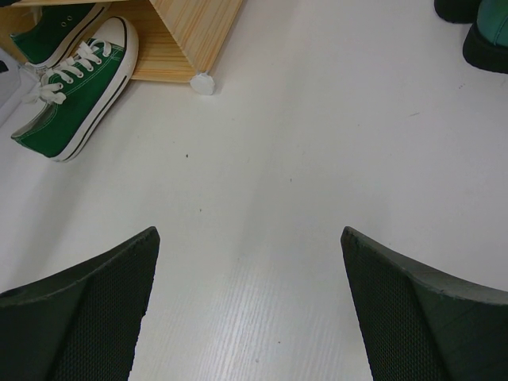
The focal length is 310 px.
What does the green sneaker at pixel 78,90 measure lengthwise? around 25.3 centimetres
distance from the white round corner connector at pixel 202,82 to the green sneaker at pixel 78,90? around 19.4 centimetres
For a two-finger grasp, how wide is the white round corner connector at pixel 202,82? around 3.4 centimetres
